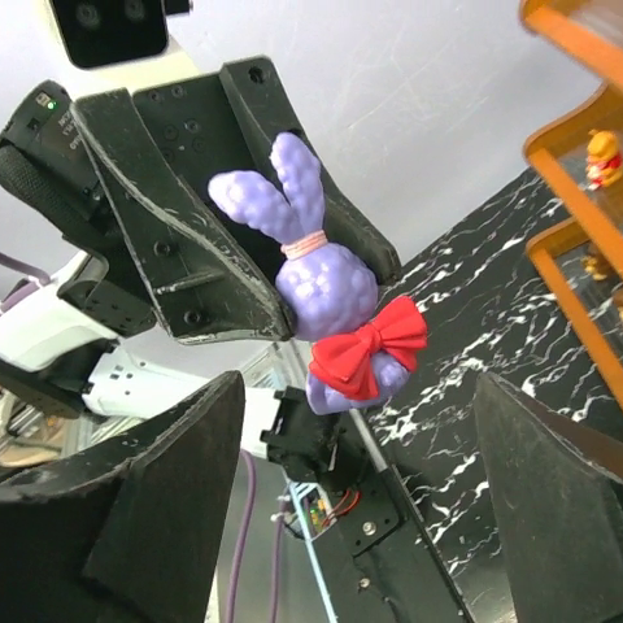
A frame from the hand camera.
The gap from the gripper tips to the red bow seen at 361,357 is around 0.01 m.
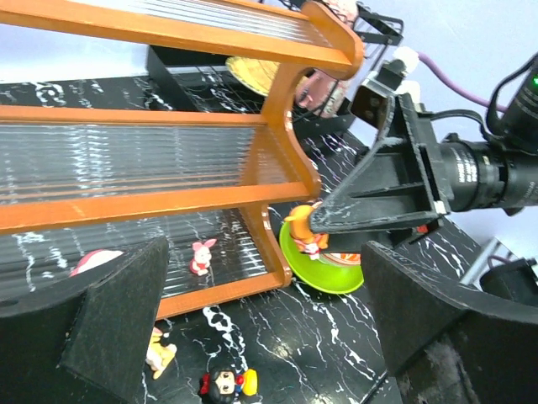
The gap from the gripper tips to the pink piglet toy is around 0.25 m.
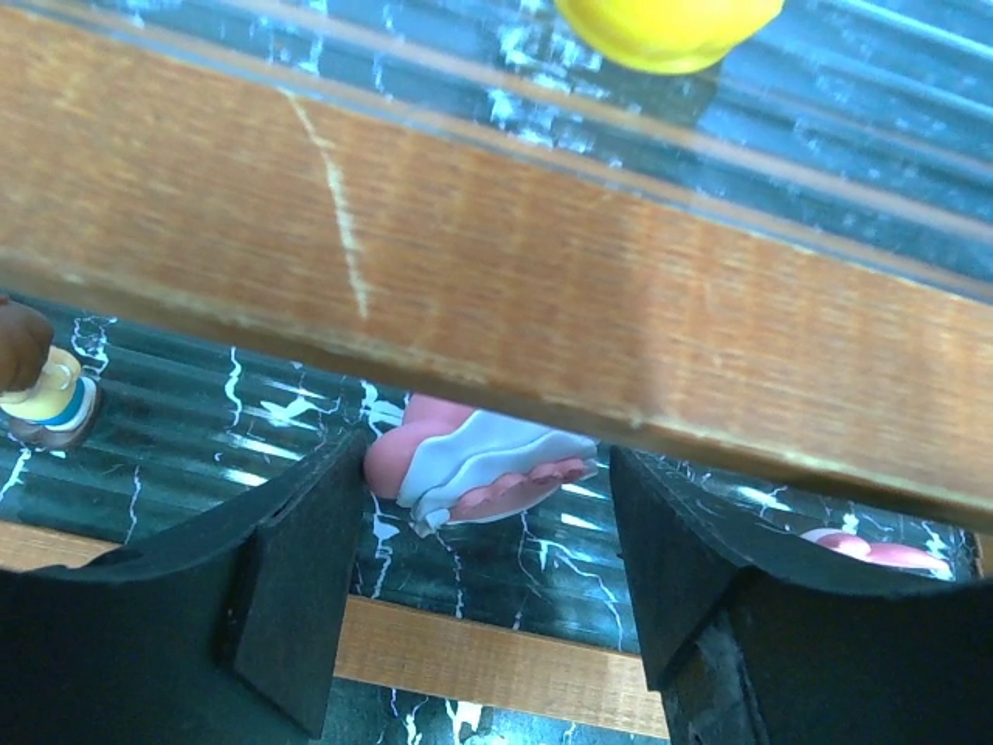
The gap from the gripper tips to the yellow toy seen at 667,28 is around 0.11 m.
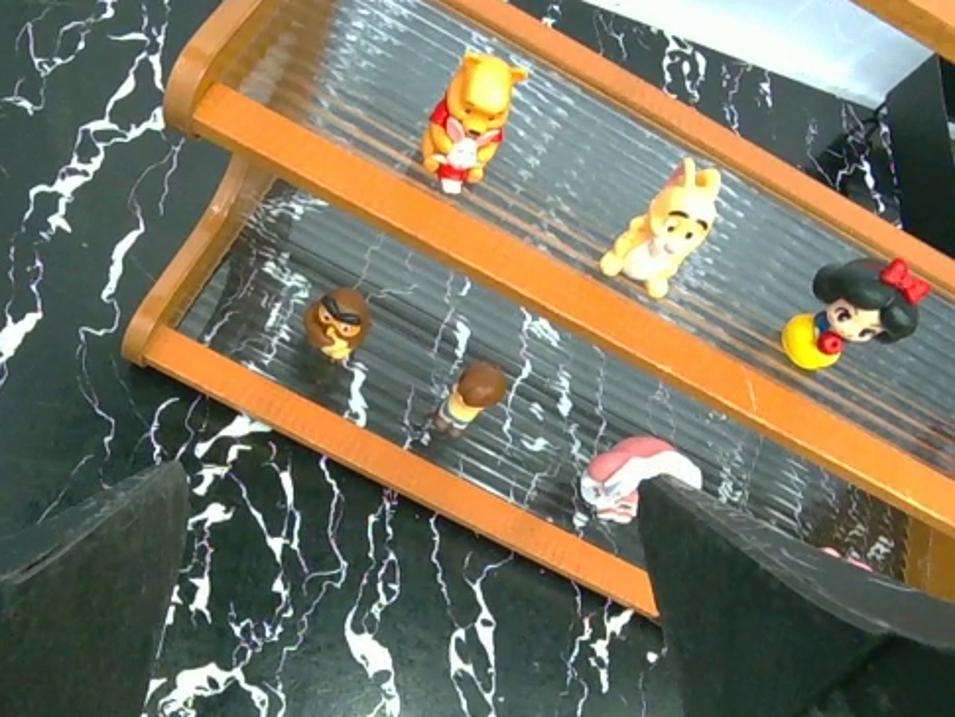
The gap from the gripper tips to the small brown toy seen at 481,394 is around 0.23 m.
